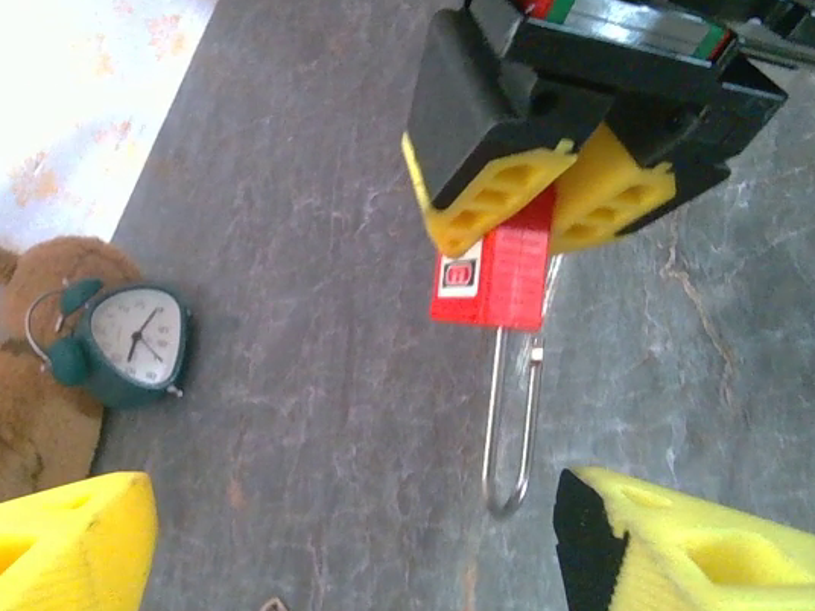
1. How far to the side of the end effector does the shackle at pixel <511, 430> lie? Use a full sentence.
Taken left-right from the claw, the shackle at pixel <511, 430> is located 0.075 m right.
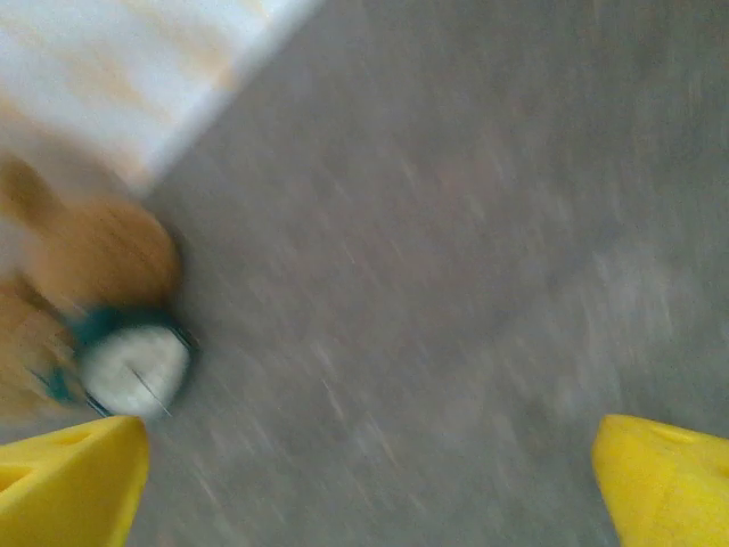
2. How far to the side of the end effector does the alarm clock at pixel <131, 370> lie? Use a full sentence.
Taken left-right from the claw, the alarm clock at pixel <131, 370> is located 0.190 m left.
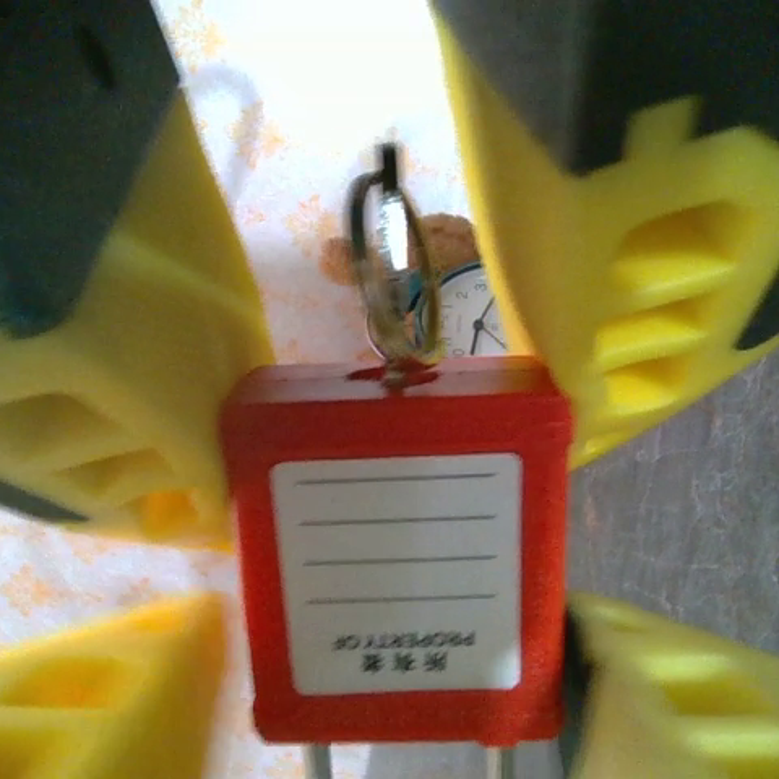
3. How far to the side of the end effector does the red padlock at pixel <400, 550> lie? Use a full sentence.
Taken left-right from the claw, the red padlock at pixel <400, 550> is located 0.002 m right.
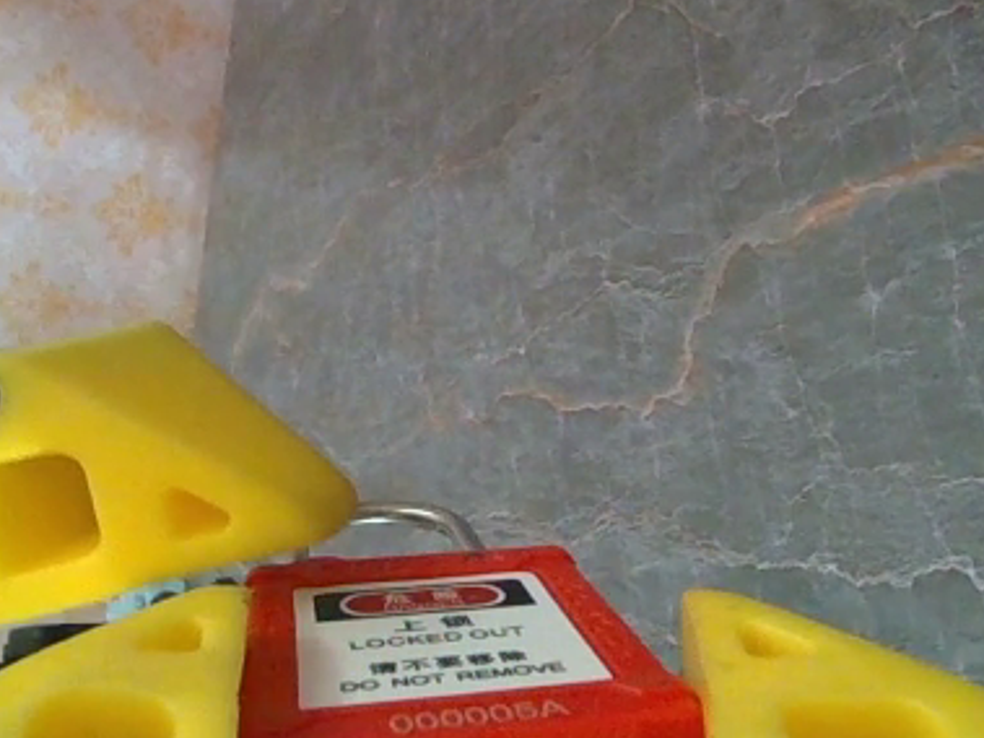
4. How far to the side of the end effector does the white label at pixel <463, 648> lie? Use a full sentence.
Taken left-right from the claw, the white label at pixel <463, 648> is located 0.002 m left.
